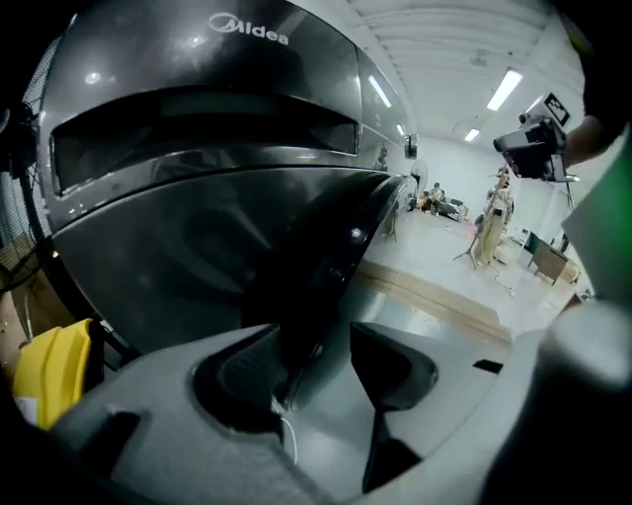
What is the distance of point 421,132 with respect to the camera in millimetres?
3507

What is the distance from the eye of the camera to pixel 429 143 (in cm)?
345.6

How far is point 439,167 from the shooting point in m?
3.473
